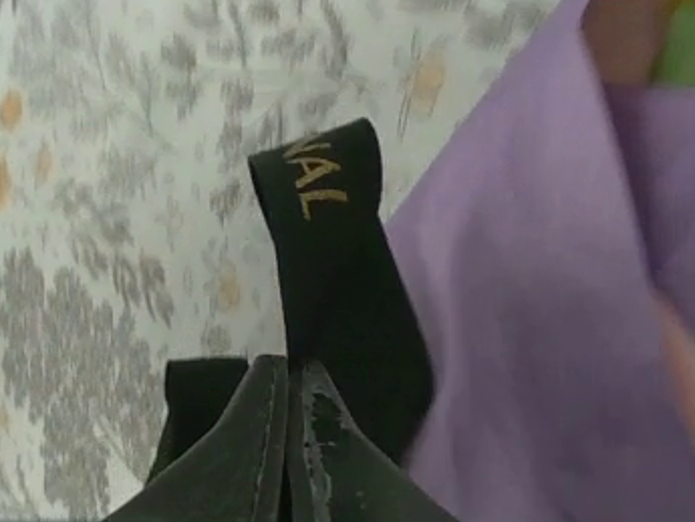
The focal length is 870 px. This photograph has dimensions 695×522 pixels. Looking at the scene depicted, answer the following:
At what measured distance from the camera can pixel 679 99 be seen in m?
0.157

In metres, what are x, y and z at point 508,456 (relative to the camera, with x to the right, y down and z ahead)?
(0.032, 0.040, 0.179)

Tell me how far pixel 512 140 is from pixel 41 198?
28.9cm

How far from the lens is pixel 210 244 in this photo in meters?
0.328

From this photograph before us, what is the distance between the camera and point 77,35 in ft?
1.289

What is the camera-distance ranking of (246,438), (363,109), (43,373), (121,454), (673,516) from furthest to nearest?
(43,373) → (121,454) → (363,109) → (673,516) → (246,438)

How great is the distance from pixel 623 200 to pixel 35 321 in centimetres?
32.1

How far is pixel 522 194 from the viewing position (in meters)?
0.180

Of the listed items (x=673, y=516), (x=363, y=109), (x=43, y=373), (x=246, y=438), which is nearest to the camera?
(x=246, y=438)

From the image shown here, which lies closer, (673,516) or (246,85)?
(673,516)

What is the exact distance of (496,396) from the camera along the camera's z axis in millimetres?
183

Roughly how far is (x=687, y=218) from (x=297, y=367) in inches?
2.79

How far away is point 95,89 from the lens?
38.2 cm

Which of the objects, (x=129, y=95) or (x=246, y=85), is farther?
(x=129, y=95)

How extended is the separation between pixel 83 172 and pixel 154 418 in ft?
0.386

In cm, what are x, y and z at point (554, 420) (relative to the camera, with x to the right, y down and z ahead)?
(3.9, 3.1, 17.0)

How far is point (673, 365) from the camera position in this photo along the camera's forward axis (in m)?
0.149

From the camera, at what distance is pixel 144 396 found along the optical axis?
1.153 ft

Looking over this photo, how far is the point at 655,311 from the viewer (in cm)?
15.3

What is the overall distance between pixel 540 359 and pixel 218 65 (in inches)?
7.87

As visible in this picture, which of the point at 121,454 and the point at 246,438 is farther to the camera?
the point at 121,454

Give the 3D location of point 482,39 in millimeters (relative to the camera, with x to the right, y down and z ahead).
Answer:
(38, -64, 254)

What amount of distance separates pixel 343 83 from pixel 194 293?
102mm
